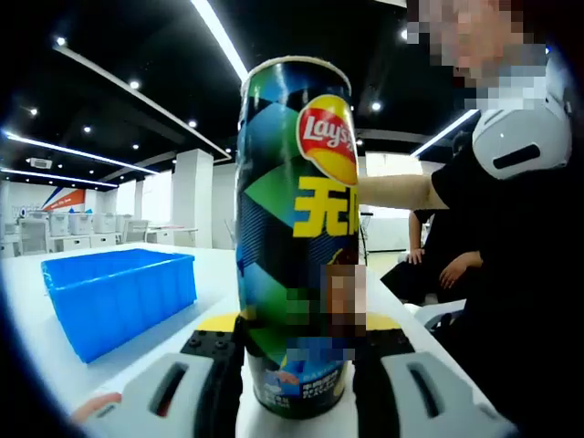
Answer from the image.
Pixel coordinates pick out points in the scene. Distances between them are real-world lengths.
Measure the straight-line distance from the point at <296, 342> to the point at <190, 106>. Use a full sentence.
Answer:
The direct distance between the point at <296, 342> and the point at <190, 106> works out to 12.6 ft.
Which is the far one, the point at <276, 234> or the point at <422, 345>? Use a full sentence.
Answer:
Between the point at <276, 234> and the point at <422, 345>, the object deeper in the scene is the point at <422, 345>.
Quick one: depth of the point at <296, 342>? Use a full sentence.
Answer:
The camera sees the point at <296, 342> at a depth of 0.2 ft.
